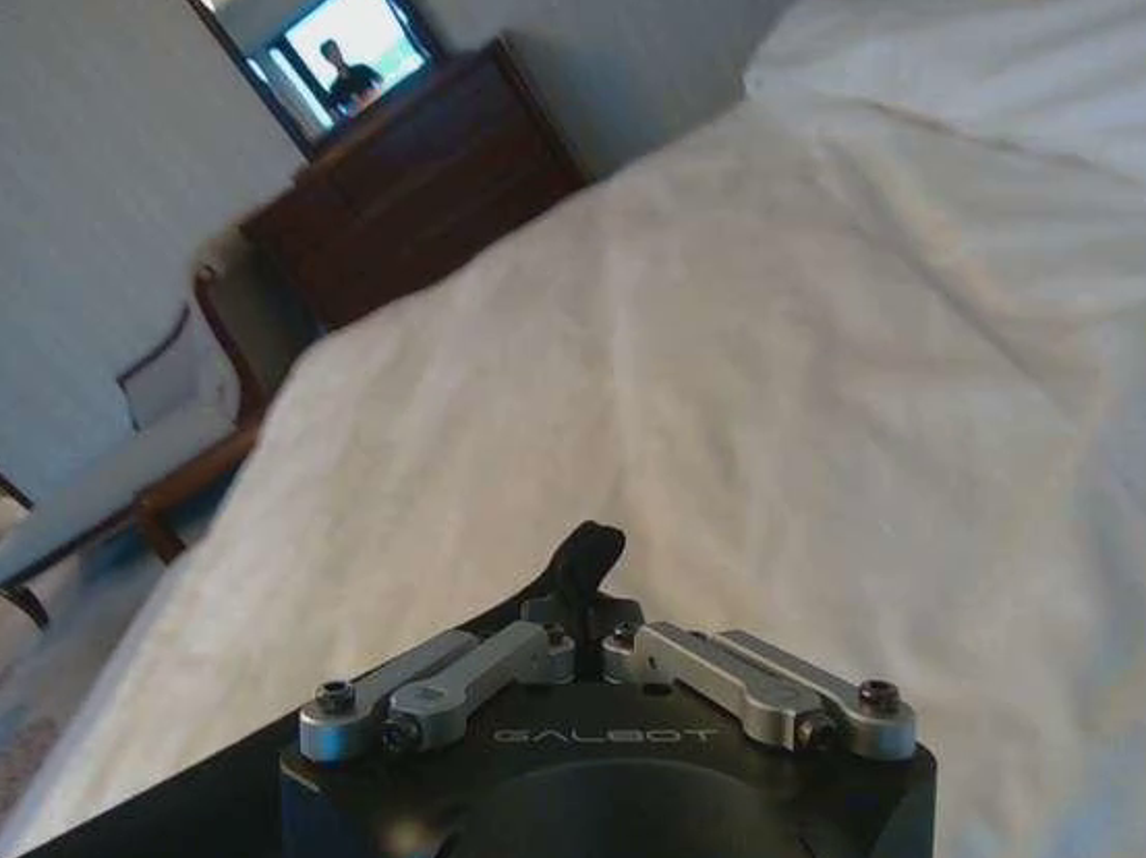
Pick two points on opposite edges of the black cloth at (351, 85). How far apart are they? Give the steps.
Physical span ≈ 22.0 cm
Edges: (328, 105), (371, 69)
Span in pixels = sqrt((371 - 328)^2 + (105 - 69)^2) = 56 px
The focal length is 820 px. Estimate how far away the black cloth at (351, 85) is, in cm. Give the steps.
Depth = focal length * physical span / span in pixels = 820 * 22.0 / 56 = 322.1 cm
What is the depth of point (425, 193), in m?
2.90
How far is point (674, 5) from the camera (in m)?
3.04
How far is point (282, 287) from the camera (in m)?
3.33
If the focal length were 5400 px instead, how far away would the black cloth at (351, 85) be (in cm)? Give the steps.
Depth = focal length * physical span / span in pixels = 5400 * 22.0 / 56 = 2121.4 cm
